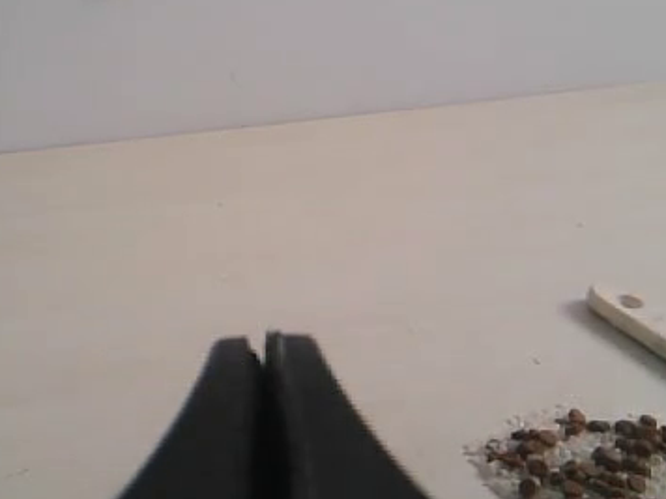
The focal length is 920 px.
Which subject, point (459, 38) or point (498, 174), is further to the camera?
point (459, 38)

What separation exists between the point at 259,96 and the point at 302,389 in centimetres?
63.1

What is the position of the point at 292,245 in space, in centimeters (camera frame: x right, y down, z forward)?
(-2.5, -0.2, 57.0)

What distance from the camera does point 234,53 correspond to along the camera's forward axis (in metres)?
0.69

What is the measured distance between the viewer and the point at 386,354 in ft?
1.59

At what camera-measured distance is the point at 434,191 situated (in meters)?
0.65

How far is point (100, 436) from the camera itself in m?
0.42

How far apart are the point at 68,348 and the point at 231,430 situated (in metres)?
0.40

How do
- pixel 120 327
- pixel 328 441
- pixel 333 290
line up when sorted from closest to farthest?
1. pixel 328 441
2. pixel 120 327
3. pixel 333 290

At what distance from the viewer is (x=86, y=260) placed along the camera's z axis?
53.9 cm

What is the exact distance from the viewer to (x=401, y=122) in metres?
0.75

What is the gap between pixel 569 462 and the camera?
42.6 centimetres

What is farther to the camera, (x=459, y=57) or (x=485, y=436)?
(x=459, y=57)

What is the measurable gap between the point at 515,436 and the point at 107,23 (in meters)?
0.40

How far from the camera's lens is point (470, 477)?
415 millimetres

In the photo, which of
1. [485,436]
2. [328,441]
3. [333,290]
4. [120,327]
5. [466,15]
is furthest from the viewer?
[466,15]

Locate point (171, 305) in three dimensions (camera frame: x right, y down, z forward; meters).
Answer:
(-0.089, 0.031, 0.507)

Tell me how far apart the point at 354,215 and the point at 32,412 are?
10.08 inches

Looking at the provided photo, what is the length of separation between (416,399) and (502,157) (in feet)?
0.98

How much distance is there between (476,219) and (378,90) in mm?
187

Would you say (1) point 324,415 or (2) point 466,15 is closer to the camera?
(1) point 324,415

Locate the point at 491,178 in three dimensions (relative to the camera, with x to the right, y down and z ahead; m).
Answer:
(0.113, -0.052, 0.671)

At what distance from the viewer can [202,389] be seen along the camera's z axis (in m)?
0.10
